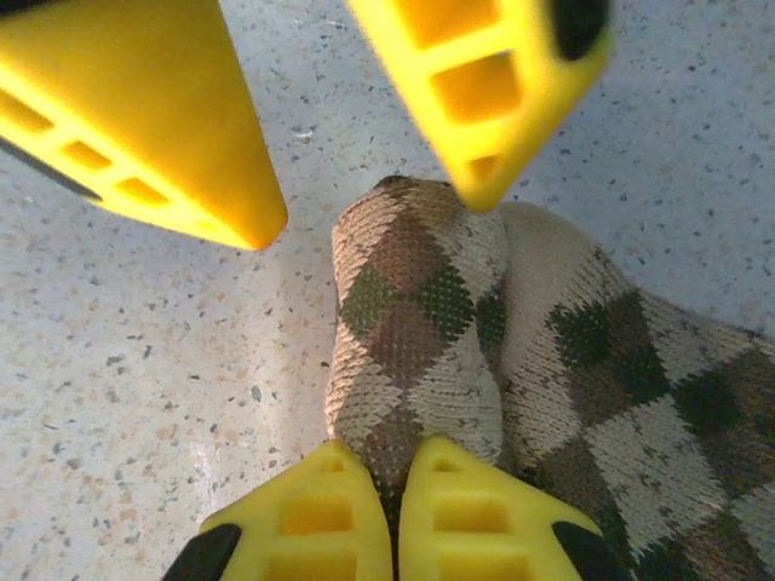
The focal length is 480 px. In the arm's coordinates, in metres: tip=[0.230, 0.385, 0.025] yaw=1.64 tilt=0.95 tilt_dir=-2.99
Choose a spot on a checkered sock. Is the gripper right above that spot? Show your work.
Checkered sock: at (418, 315)
Going straight down, the gripper lands at: (407, 484)
Offset right in the image ≈ 0.006 m
Offset up in the image ≈ 0.027 m
Image right, in the arm's axes = (cos(yaw), sin(yaw)) = (cos(1.64), sin(1.64)) = (-0.069, 0.998)
Image up, in the arm's axes = (-sin(yaw), cos(yaw)) = (-0.998, -0.069)
Move = offset right × image right + offset up × image up = 0.006 × (-0.069, 0.998) + 0.027 × (-0.998, -0.069) = (-0.027, 0.004) m
New position = tip + move = (0.230, 0.385) + (-0.027, 0.004) = (0.203, 0.389) m
Length of the move = √((-0.027)² + 0.004²) = 0.027 m
Lined up (within 0.02 m)? 0.027 ≥ 0.02, so no
